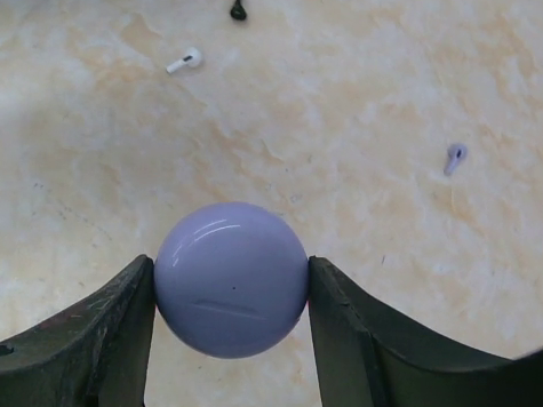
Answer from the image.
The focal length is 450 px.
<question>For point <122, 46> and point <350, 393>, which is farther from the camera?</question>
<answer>Point <122, 46>, I'd say.</answer>
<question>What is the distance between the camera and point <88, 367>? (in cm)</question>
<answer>The depth is 7.8 centimeters.</answer>
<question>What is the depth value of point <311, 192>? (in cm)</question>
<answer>Point <311, 192> sits about 37.9 centimeters away.</answer>
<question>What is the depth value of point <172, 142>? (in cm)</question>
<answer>It's about 35.5 centimeters away.</answer>
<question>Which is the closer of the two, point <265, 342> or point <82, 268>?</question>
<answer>Point <265, 342> is nearer the lens.</answer>
